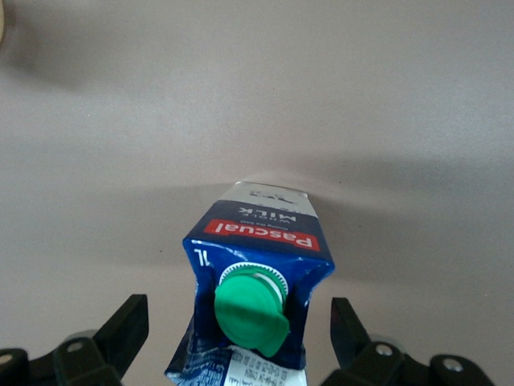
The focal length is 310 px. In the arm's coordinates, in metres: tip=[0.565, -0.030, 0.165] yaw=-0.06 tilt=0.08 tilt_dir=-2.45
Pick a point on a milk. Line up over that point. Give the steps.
Milk: at (254, 301)
Spot straight below the gripper: (240, 314)
Gap right in the image ≈ 0.011 m
Gap up in the image ≈ 0.023 m
Image right, in the arm's axes = (cos(yaw), sin(yaw)) = (cos(-0.06), sin(-0.06)) = (0.998, -0.060)
Image up, in the arm's axes = (-sin(yaw), cos(yaw)) = (0.060, 0.998)
Move = gap right × image right + gap up × image up = 0.011 × (0.998, -0.060) + 0.023 × (0.060, 0.998) = (0.012, 0.022) m
Target = tip + move = (0.565, -0.030) + (0.012, 0.022) = (0.577, -0.008) m
Distance to move = √(0.012² + 0.022²) = 0.025 m
Lined up already (within 0.02 m)? 0.025 ≥ 0.02, so no
